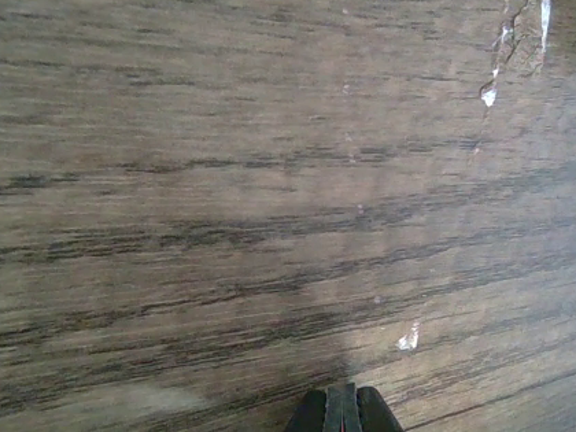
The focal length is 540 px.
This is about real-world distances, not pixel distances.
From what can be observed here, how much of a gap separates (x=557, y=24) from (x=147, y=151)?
0.257 ft

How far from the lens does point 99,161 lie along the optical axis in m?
0.067

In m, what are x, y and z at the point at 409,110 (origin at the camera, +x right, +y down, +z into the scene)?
(0.020, -0.017, 0.086)

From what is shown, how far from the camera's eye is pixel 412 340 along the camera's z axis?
4.02 inches

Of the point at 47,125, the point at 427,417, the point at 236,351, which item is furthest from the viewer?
the point at 427,417

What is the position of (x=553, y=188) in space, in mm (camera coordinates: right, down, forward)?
(56, -6, 109)

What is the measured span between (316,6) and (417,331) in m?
0.062

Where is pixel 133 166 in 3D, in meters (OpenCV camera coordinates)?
(-0.019, -0.006, 0.069)

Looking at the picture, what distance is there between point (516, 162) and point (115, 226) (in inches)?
2.92

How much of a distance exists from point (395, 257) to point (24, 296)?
5.7cm

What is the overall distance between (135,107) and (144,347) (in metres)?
0.033

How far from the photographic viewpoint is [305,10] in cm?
7.3

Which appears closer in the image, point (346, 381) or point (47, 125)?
point (47, 125)

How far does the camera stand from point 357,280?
91 mm

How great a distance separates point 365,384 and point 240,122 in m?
0.055

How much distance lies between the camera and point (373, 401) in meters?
0.083

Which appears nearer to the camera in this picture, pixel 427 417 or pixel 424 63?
pixel 424 63

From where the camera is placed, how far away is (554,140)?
10.5cm

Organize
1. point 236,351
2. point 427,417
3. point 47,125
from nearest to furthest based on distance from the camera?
point 47,125 < point 236,351 < point 427,417

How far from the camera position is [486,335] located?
0.113m

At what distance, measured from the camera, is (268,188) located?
3.09 inches

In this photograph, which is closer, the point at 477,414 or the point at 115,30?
the point at 115,30

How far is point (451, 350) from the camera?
0.356ft
